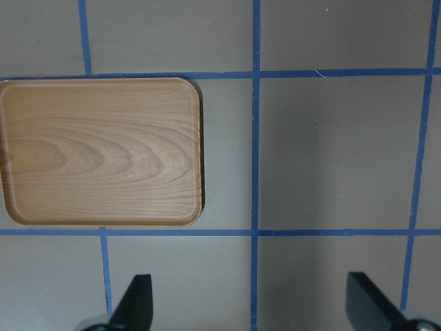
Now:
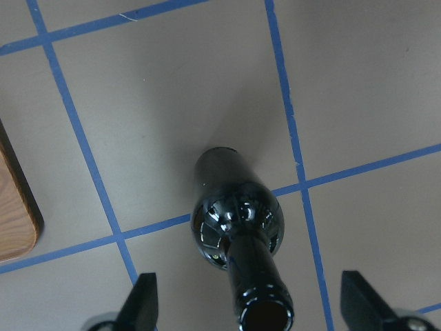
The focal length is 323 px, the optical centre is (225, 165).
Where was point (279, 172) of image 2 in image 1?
[395, 216]
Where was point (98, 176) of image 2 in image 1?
[256, 182]
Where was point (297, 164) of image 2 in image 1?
[411, 214]
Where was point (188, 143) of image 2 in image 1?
[332, 175]
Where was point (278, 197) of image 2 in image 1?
[387, 236]
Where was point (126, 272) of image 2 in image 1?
[249, 263]
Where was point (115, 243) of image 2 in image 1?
[250, 236]
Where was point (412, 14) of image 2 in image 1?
out of view
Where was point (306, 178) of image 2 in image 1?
[416, 228]
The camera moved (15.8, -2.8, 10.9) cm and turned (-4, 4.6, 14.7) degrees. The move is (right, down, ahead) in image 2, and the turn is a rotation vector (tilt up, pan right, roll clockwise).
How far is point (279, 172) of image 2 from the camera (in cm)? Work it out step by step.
Match in image 1: (395, 216)
Lens distortion: small
Corrected for the turn = (395, 216) rotated by (4, -4.6, -14.7) degrees = (367, 152)
Parallax in x = 367 - 279 = 88 px
Pixels from centre = 367 - 225 = 142 px
Depth = (focal length · move right - pixels from centre · move ahead) / parallax = (323 · 15.8 - 142 · 10.9) / 88 = (5103.4 - 1547.8) / 88 = 3555.6 / 88 = 40.4 cm
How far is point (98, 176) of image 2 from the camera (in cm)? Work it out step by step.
Match in image 1: (256, 182)
Lens distortion: small
Corrected for the turn = (256, 182) rotated by (4, -4.6, -14.7) degrees = (231, 155)
Parallax in x = 231 - 98 = 133 px
Pixels from centre = 231 - 225 = 6 px
Depth = (focal length · move right - pixels from centre · move ahead) / parallax = (323 · 15.8 - 6 · 10.9) / 133 = (5103.4 - 65.4) / 133 = 5038 / 133 = 37.9 cm
